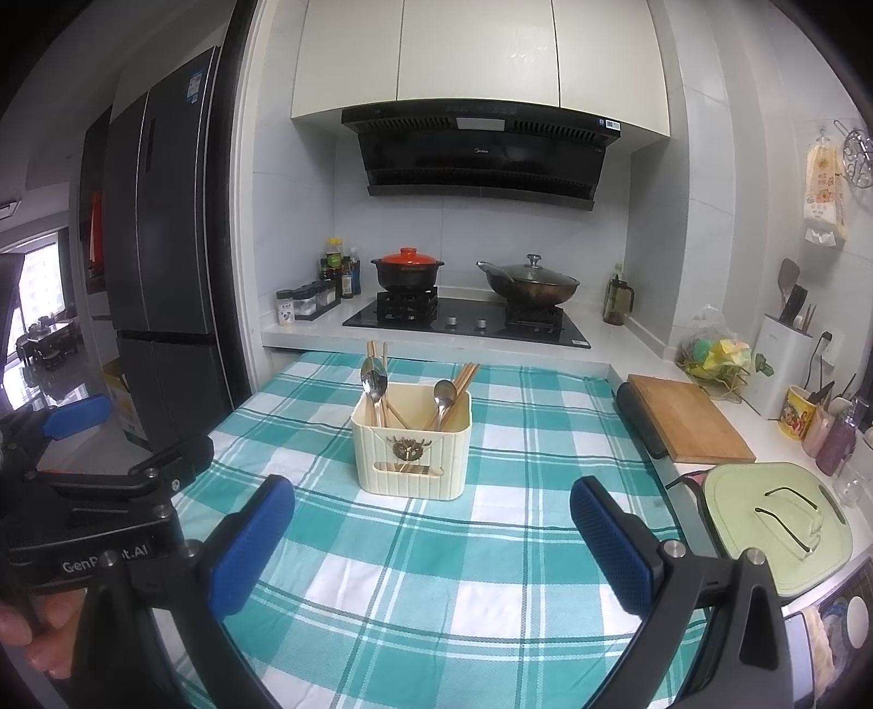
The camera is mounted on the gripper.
(1) With 12 o'clock as straight ahead, which is closer to the direction of the cutting board at (695, 432) for a viewer at the camera looking where it looks: 9 o'clock or 3 o'clock?
Solution: 3 o'clock
(2) To centre the cutting board at (695, 432) in the photo, should the cutting board at (695, 432) be slid right or left, as seen from the camera?
Solution: left
